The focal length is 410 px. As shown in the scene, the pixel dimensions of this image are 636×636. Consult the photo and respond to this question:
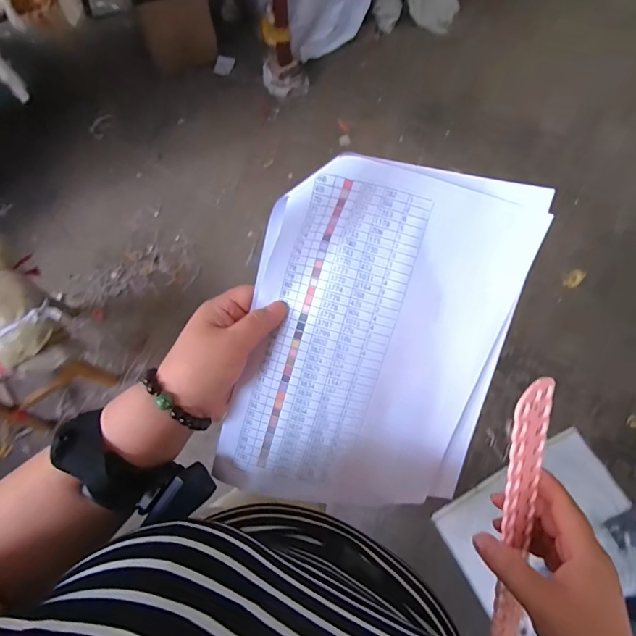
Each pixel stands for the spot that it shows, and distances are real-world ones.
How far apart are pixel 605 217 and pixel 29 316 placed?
1.957 m

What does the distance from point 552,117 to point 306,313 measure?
1946 millimetres

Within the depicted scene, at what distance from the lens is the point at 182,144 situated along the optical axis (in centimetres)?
184.0

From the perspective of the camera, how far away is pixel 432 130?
6.090 ft

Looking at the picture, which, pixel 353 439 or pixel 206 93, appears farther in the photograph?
pixel 206 93

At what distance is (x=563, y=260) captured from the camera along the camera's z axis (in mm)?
1649

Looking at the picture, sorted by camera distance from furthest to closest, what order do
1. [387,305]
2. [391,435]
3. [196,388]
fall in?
[391,435]
[387,305]
[196,388]

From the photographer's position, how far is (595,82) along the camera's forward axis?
173.8 cm

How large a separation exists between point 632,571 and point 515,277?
1285 millimetres

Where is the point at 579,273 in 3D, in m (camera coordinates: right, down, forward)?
(0.986, -0.168, 1.556)

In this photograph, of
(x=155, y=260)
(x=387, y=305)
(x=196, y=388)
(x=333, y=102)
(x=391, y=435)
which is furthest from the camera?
(x=333, y=102)

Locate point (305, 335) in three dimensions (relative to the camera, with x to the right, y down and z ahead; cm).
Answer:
(-1.1, 1.4, 34.6)

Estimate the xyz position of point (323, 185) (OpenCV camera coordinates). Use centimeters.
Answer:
(0.4, -9.7, 30.3)

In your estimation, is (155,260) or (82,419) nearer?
(82,419)

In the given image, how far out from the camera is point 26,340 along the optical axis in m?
0.995

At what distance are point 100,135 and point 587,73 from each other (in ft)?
7.098

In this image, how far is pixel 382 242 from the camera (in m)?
0.339

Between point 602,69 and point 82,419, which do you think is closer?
point 82,419

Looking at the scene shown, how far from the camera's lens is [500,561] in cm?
29.9

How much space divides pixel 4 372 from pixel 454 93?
200.9 cm

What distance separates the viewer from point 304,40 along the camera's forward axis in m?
2.031

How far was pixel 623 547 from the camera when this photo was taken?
1.179 metres

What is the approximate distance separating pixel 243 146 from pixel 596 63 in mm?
1553
